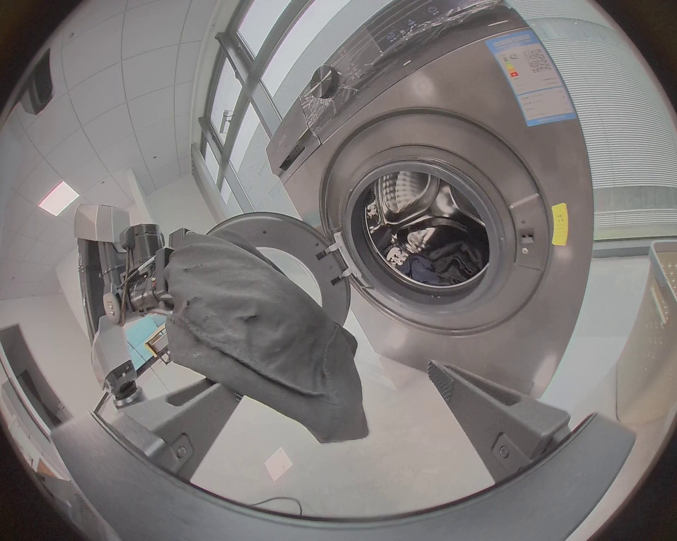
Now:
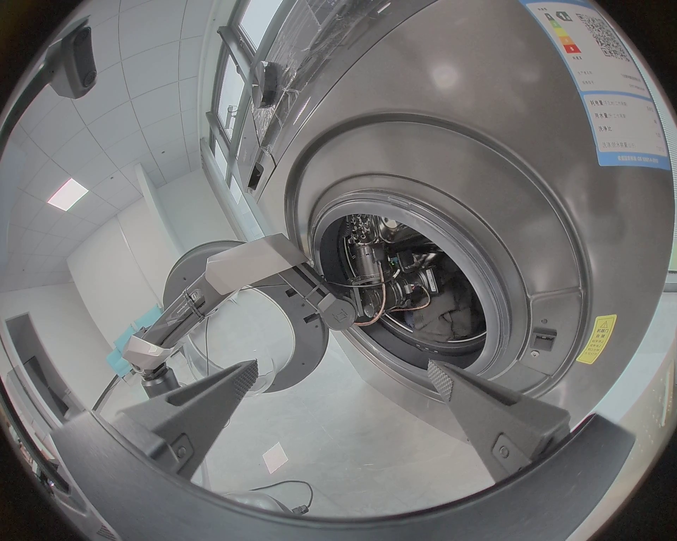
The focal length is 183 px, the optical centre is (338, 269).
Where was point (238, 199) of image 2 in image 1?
[228, 201]
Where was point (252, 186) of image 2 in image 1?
[284, 167]
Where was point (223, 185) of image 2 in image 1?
[213, 188]
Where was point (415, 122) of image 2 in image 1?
[433, 114]
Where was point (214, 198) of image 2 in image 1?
[204, 204]
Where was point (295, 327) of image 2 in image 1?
[323, 291]
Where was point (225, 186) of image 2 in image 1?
[216, 189]
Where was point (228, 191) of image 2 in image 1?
[218, 193]
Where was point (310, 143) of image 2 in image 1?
[359, 125]
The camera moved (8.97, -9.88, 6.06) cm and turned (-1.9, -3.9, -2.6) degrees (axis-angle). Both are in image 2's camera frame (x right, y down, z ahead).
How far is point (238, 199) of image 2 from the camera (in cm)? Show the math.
In image 1: (228, 201)
Lens distortion: too large to triangulate
Depth by eye ≈ 274.2 cm
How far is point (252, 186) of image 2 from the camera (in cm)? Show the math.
In image 1: (284, 167)
Lens distortion: too large to triangulate
Depth by eye ≈ 36.0 cm
